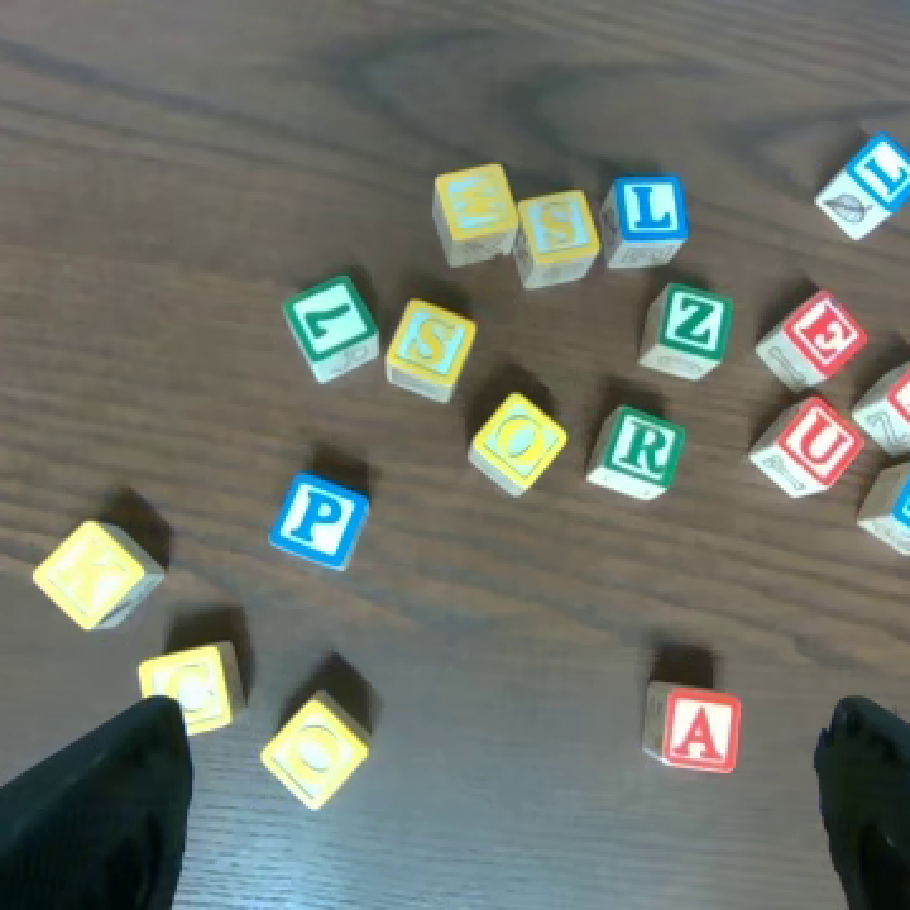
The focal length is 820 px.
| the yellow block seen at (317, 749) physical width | 3.3 centimetres |
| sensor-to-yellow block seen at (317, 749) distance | 30.6 centimetres |
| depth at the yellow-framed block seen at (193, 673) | 30.5 centimetres |
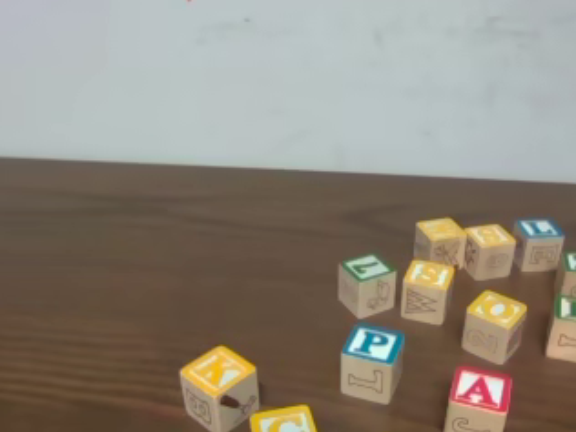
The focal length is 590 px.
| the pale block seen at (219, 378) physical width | 4.4 centimetres |
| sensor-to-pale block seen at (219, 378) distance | 31.1 centimetres |
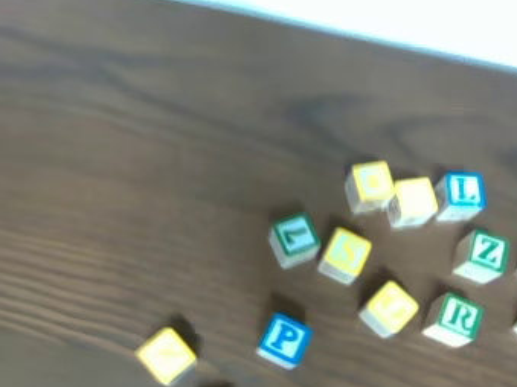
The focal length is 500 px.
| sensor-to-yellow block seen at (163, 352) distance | 35.7 centimetres |
